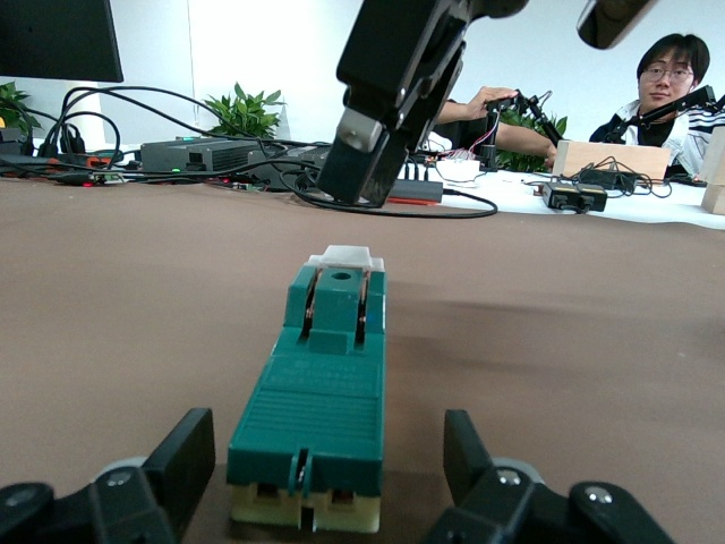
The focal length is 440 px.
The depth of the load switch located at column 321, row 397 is 14 cm.
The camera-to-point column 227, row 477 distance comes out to 12 cm.
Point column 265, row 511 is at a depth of 13 cm.
